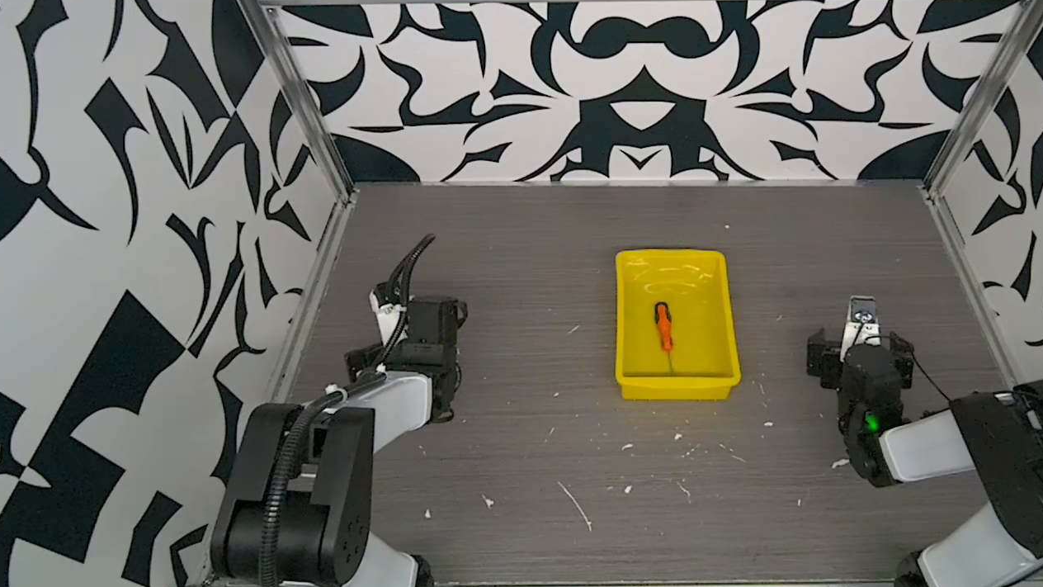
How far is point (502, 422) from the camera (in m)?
0.930
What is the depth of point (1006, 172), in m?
1.069
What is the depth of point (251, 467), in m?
0.468
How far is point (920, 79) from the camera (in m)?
1.107
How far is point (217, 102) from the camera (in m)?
0.908
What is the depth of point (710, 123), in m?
1.181
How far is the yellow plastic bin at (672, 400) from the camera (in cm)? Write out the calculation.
Actual span ≈ 15.9 cm
Opposite edges: (620, 397), (725, 402)
Apparent span = √((725 − 620)² + (402 − 397)²) = 105 px
Focal length ≈ 630 px
Depth = focal length × actual span ÷ apparent span = 630 × 15.9 ÷ 105 = 95.4 cm
